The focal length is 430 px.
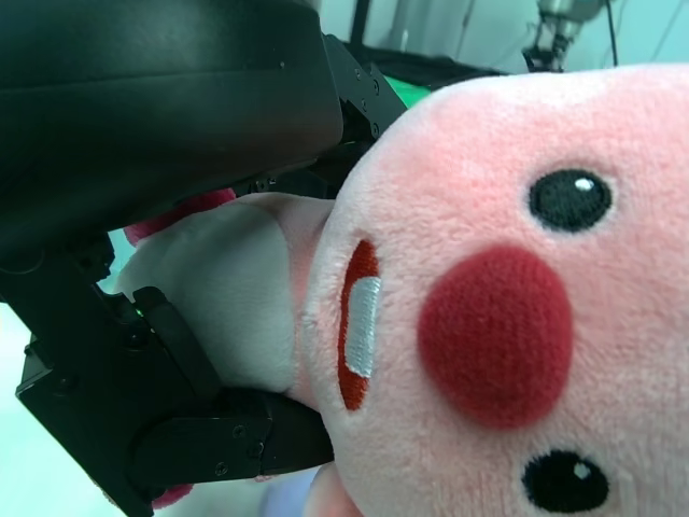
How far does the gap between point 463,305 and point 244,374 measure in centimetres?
5.0

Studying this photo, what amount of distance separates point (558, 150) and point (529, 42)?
3.975 feet

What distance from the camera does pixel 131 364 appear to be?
0.07 meters

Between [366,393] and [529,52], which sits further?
[529,52]

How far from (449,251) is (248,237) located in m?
0.04

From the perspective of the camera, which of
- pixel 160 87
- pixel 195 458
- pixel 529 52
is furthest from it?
pixel 529 52

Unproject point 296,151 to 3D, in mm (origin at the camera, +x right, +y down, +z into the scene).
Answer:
(-10, -20, 80)

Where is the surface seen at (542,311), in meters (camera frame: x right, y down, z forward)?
(0.024, 0.007, 0.054)

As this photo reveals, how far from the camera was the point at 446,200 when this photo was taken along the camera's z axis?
6.4cm

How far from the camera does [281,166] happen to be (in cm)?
8.0

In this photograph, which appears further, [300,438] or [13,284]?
[300,438]

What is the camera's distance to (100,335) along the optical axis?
7.2cm

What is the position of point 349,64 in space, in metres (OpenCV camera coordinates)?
(0.000, -0.052, 0.113)

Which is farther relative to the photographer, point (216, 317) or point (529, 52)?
point (529, 52)

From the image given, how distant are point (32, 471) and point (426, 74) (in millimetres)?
959

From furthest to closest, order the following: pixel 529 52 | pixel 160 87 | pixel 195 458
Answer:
1. pixel 529 52
2. pixel 195 458
3. pixel 160 87

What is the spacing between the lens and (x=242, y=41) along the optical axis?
7.0 cm

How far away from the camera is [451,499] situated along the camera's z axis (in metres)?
0.06

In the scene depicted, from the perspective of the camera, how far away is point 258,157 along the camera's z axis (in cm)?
7.4

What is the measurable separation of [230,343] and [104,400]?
0.02 m

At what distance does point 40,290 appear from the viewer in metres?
0.07

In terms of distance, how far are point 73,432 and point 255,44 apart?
74 mm

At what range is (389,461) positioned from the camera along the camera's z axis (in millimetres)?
64
